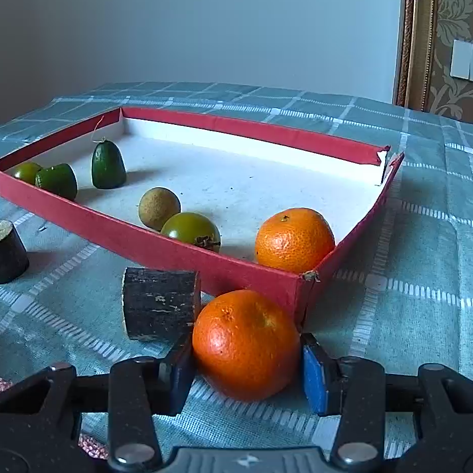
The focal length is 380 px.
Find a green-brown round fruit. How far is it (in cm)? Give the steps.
Position in the image: (187, 227)
Endpoints: (167, 220), (219, 236)
Size in the image = √((219 - 167)² + (236 - 220)²) = 54 px
Physical size ≈ 3.1 cm
Depth = focal length × physical size / size in the image = 380 × 3.1 / 54 = 21.8 cm
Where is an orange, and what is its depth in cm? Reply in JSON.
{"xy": [246, 348], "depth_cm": 11.6}
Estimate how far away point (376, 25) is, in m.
0.715
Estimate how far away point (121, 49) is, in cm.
85.8
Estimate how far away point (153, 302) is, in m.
0.151
